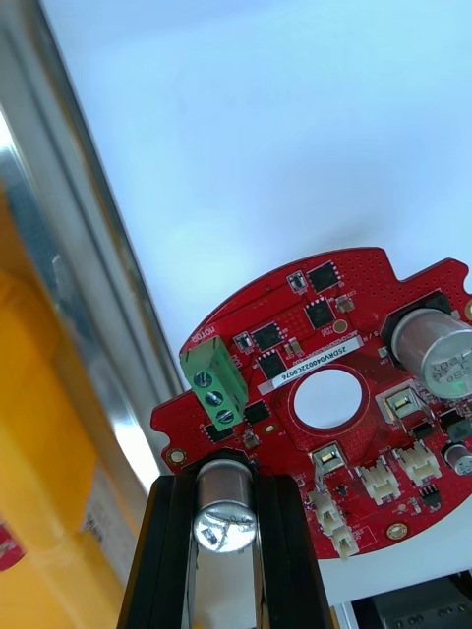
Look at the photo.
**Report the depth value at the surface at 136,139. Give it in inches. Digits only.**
5.4

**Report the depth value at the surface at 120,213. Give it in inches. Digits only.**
5.7

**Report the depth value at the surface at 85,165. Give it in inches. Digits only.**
5.3

